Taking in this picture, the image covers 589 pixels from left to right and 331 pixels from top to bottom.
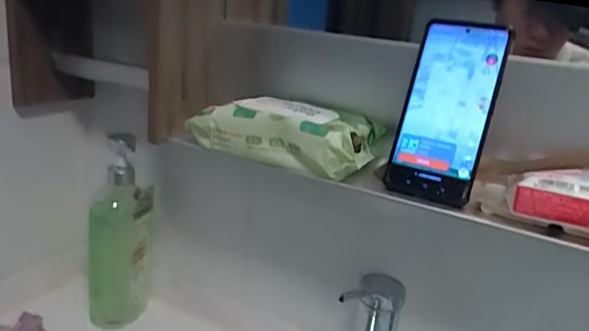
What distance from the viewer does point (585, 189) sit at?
15.61 inches

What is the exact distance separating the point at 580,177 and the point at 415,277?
0.914ft

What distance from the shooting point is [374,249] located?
64.1 cm

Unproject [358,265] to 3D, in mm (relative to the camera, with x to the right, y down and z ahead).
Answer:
(83, 128, 652)

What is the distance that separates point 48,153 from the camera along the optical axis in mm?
692

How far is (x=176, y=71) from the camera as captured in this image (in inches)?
25.78

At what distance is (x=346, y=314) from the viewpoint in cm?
67.3

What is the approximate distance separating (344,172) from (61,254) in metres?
0.517

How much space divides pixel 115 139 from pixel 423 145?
41.1cm

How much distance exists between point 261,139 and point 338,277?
0.259m

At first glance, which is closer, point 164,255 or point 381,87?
point 381,87

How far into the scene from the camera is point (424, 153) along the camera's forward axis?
475mm

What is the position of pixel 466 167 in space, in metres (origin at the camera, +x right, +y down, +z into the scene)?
(0.154, 0.002, 0.456)

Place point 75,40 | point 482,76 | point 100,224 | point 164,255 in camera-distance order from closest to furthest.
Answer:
point 482,76 → point 75,40 → point 100,224 → point 164,255

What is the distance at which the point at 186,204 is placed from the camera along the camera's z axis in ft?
2.305

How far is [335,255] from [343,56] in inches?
9.89

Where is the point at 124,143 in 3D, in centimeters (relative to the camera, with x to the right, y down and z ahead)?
(-22.9, -3.0, 67.7)

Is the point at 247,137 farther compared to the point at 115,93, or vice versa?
the point at 115,93

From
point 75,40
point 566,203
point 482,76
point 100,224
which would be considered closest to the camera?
point 566,203

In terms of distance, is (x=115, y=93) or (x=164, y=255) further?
(x=164, y=255)

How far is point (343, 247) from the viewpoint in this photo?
646mm

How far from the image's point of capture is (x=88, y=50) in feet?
2.117

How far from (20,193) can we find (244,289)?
342 mm
